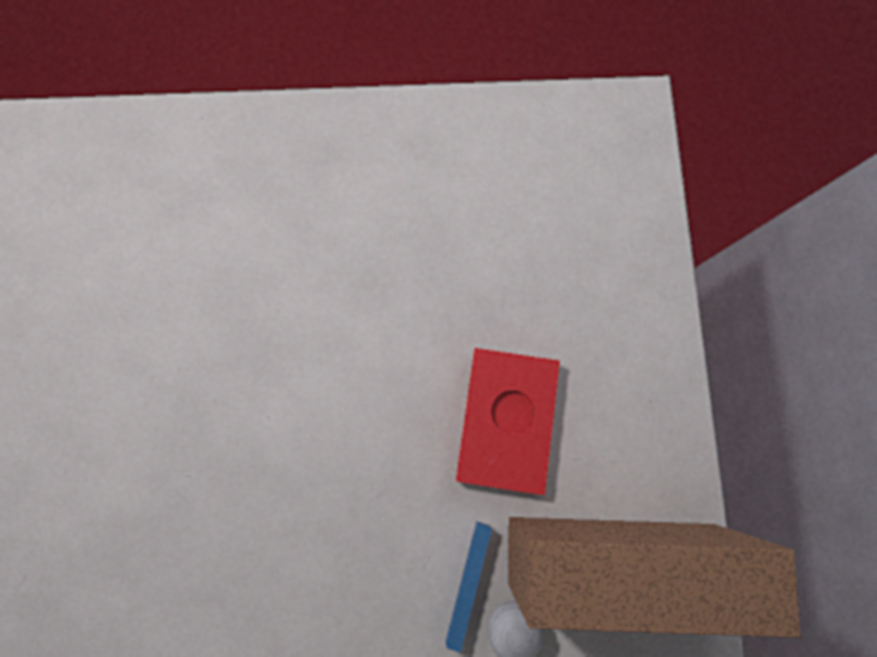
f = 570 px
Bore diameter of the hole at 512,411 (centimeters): 3.4 cm
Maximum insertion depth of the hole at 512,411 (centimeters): 0.7 cm
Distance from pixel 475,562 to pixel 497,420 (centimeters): 10.6 cm
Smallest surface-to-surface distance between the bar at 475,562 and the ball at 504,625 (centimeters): 1.4 cm
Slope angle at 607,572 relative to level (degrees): 0°
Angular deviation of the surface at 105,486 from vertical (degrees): 90°
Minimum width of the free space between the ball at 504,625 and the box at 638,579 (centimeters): 0.8 cm
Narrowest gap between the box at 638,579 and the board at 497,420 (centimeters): 1.9 cm
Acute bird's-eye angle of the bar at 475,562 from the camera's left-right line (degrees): 74°
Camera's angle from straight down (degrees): 10°
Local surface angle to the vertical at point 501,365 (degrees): 90°
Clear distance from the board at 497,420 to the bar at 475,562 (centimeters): 2.8 cm
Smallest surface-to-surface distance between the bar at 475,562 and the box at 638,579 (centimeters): 1.4 cm
